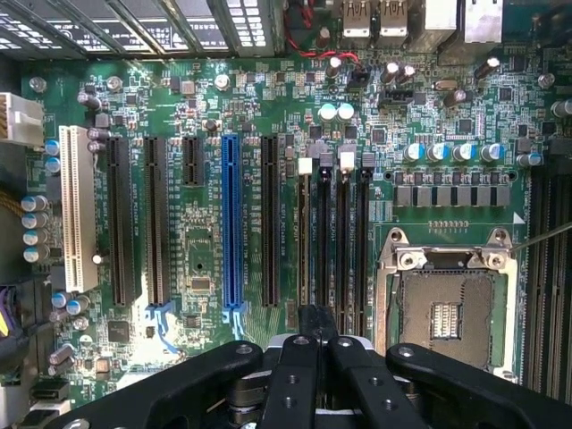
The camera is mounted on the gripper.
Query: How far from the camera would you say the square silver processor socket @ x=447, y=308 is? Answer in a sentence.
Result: The z-distance from the camera to the square silver processor socket @ x=447, y=308 is 19.0cm.
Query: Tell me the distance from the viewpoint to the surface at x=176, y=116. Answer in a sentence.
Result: The distance from the camera to the surface at x=176, y=116 is 18.7cm.
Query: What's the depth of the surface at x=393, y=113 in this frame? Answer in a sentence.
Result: The depth of the surface at x=393, y=113 is 18.5cm.
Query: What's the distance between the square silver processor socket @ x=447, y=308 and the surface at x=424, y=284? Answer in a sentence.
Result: The surface at x=424, y=284 lies at a distance from the square silver processor socket @ x=447, y=308 of about 1.9cm.
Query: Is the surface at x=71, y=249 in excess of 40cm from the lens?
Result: no
